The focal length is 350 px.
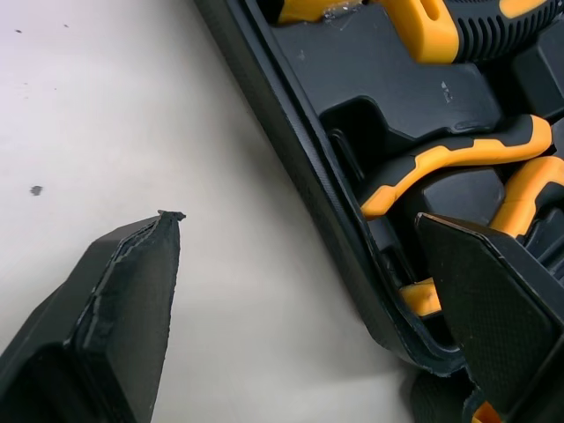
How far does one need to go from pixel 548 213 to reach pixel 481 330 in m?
0.098

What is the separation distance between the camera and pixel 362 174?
129mm

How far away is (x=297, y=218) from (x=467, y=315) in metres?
0.068

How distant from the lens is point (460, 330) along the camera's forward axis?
8.1cm

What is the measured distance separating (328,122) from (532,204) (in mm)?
90

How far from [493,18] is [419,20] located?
0.037 m

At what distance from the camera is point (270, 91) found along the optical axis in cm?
11.0

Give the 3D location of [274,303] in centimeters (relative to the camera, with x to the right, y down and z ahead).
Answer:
(-0.3, 3.4, 12.7)

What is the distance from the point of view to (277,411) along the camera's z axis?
12.5cm

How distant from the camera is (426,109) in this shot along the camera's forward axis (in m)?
0.130

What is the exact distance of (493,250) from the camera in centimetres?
6.9

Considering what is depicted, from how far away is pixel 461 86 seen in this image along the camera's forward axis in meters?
0.138

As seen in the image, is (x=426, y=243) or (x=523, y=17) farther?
(x=523, y=17)

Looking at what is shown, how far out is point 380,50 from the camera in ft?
0.414

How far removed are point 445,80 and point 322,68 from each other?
54 mm

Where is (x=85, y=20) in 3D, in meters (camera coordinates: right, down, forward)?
(-0.068, -0.066, 0.119)

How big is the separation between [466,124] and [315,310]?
0.094 metres

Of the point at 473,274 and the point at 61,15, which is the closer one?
the point at 473,274

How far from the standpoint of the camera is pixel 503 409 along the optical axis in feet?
0.219

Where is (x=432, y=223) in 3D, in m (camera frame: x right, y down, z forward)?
(0.041, 0.004, 0.093)
